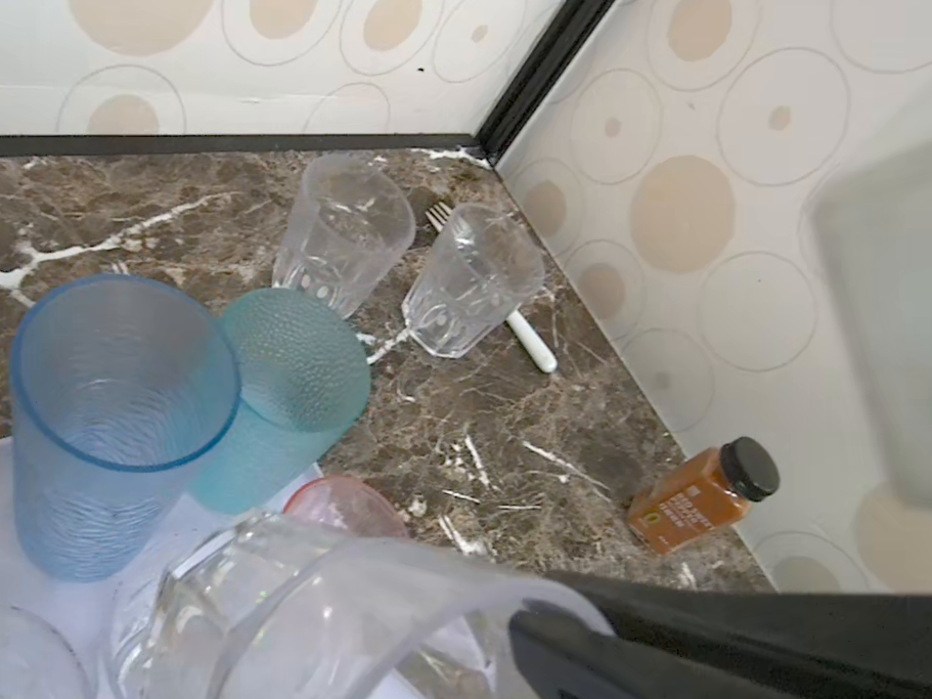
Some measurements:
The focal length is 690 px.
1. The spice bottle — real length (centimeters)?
10.9
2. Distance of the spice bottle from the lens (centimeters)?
49.8
